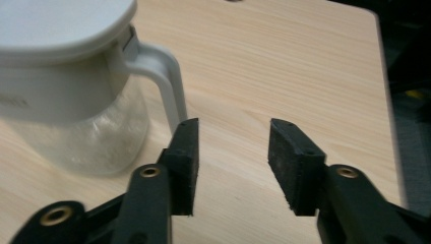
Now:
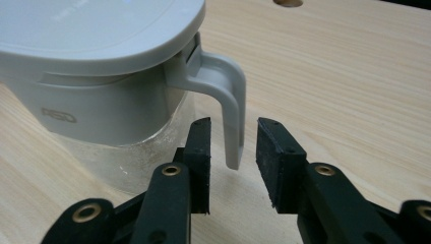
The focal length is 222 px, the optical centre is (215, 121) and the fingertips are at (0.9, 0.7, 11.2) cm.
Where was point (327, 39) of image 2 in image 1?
[267, 29]
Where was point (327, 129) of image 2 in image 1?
[264, 107]
